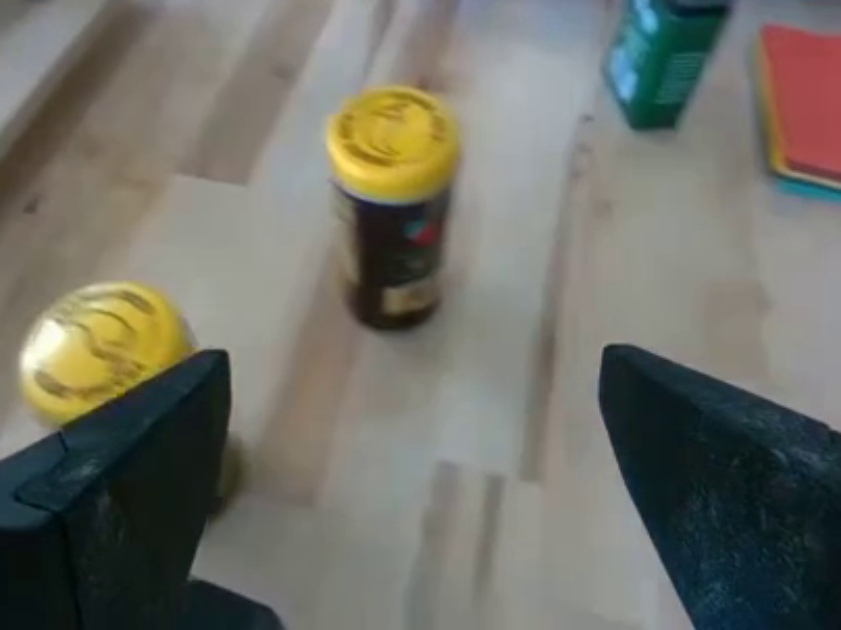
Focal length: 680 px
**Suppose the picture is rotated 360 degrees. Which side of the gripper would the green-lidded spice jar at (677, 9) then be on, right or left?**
right

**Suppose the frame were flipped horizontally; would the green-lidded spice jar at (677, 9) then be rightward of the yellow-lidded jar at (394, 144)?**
no

